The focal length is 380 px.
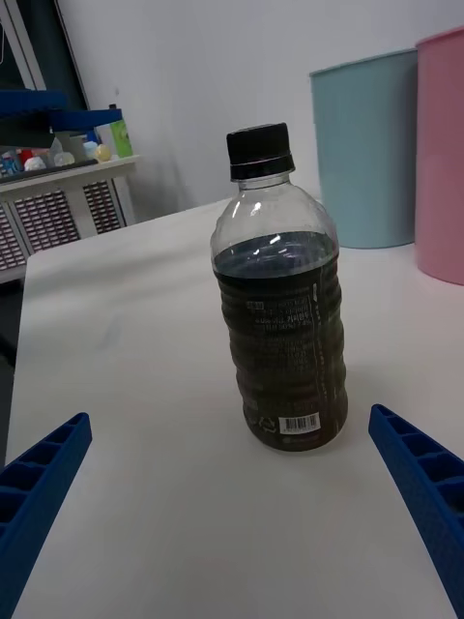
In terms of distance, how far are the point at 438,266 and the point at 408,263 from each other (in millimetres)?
56

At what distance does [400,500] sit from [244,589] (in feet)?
0.29

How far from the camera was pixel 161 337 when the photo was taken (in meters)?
0.40

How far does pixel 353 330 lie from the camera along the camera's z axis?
0.34 meters

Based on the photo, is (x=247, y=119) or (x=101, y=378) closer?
(x=101, y=378)

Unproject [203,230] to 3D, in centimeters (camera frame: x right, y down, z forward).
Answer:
(-4.9, -16.2, 75.5)

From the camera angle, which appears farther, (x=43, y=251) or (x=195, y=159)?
(x=195, y=159)

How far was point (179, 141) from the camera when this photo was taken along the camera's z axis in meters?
1.48

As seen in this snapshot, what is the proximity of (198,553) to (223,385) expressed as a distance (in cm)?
13.3

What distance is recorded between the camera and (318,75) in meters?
0.45

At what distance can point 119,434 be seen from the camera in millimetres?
276

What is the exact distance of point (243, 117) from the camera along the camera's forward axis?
38.85 inches

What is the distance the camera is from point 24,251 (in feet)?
10.70

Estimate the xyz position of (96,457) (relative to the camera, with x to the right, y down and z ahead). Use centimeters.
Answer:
(-9.1, 10.0, 25.9)

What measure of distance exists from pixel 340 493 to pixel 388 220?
0.38m

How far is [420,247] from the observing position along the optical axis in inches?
16.40

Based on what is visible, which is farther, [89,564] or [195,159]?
[195,159]
